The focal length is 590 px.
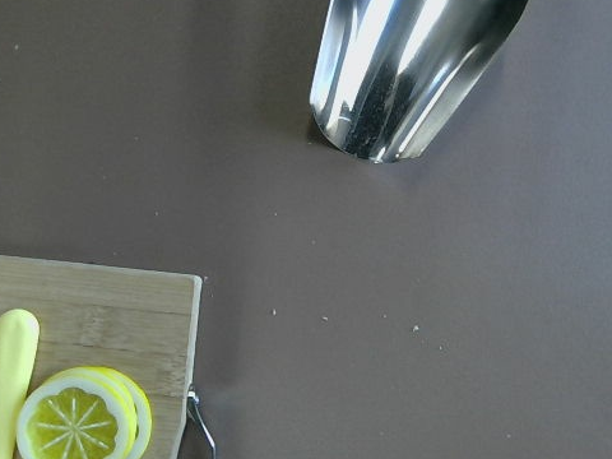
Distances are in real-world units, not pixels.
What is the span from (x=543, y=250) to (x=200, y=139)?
20.7cm

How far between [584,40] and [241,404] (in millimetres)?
288

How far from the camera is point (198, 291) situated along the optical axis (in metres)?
0.33

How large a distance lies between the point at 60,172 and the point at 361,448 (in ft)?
0.76

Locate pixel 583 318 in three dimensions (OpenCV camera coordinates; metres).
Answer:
(0.159, 0.051, 0.339)

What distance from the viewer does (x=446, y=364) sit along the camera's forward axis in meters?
0.34

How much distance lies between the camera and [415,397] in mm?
337

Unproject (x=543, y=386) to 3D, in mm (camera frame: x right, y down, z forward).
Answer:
(136, 90, 338)

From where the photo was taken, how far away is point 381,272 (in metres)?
0.34

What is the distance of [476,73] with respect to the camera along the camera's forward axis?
0.31 m

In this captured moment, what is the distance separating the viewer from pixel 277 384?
1.102ft

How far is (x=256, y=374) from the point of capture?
1.101 ft

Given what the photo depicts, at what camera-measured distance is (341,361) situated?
0.34 metres

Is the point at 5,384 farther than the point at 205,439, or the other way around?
the point at 205,439

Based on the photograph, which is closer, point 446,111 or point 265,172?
point 446,111

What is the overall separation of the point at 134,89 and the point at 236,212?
0.09m

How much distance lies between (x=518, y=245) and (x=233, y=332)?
0.17m

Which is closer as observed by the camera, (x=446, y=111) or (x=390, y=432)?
(x=446, y=111)

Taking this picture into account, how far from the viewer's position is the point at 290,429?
0.34 metres

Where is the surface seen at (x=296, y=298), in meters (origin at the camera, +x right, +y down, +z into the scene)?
(-0.005, 0.040, 0.337)

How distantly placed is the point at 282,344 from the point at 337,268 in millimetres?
54
